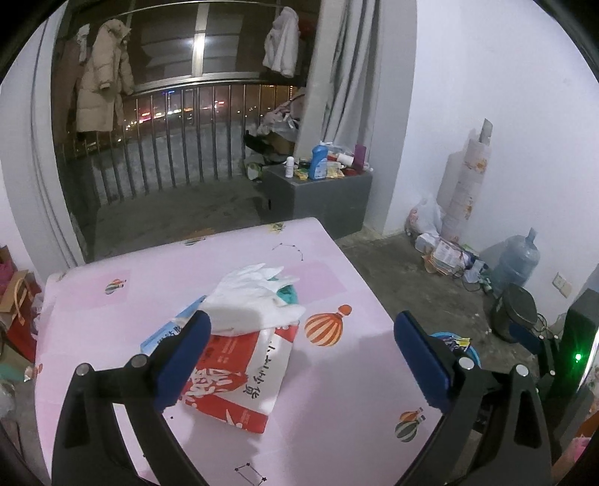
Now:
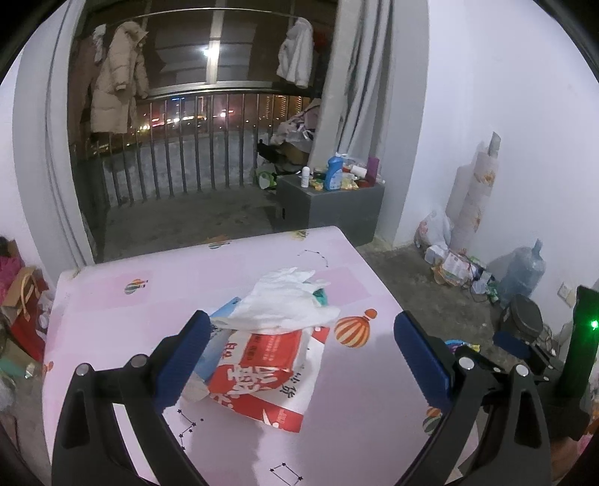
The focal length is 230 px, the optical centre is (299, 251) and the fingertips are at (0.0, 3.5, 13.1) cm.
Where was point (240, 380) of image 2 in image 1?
[196, 382]
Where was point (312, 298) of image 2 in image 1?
[274, 297]
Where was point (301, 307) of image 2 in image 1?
[261, 307]
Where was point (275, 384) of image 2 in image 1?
[231, 386]
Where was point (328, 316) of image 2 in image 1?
[289, 316]
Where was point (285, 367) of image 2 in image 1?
[237, 371]
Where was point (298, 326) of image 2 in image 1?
[254, 328]
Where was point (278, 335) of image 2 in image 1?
[235, 337]
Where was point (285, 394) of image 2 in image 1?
[249, 394]
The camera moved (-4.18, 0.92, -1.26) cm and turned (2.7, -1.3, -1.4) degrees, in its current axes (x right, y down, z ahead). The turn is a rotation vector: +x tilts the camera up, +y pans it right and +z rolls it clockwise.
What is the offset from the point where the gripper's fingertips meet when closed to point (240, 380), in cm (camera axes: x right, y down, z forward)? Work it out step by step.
Same point in image 1: (196, 382)
Lens distortion: too large to triangulate
Depth: about 18.5 cm
Right of the camera: about -5.5 cm
Down from the camera: about 12.1 cm
Offset = (right, down, depth) - fingertips = (-5.5, 12.1, 18.5) - (0.0, 3.5, 13.1) = (-5.5, 8.6, 5.4) cm
Between the fingers? no
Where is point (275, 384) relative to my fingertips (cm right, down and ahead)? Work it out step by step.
Same point in image 1: (231, 386)
Lens distortion: too large to triangulate
Depth: about 19.6 cm
Right of the camera: about -2.3 cm
Down from the camera: about 12.9 cm
Offset = (right, down, depth) - fingertips = (-2.3, 12.9, 19.6) - (0.0, 3.5, 13.1) = (-2.3, 9.4, 6.5) cm
Between the fingers? no
